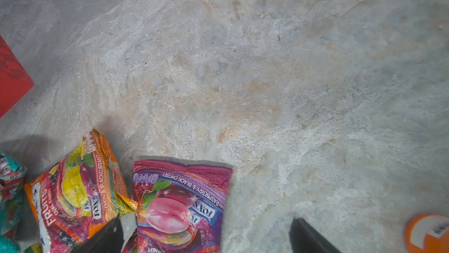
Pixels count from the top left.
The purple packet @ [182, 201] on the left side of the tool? Yes
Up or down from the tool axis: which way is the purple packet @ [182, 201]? Down
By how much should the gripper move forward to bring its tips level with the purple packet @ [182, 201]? 8.3 cm
